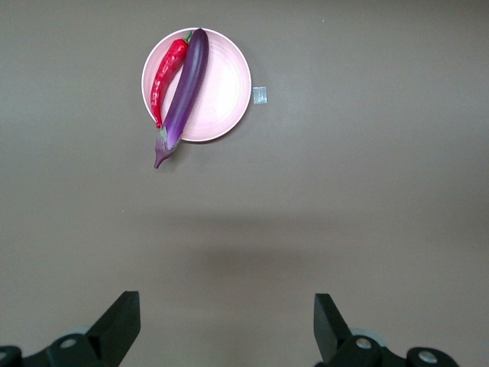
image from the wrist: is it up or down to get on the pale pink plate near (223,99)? up
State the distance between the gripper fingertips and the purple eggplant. 0.432 metres
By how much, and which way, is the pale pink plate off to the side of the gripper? left by 0.034 metres
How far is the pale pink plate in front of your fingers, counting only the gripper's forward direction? 0.402 metres
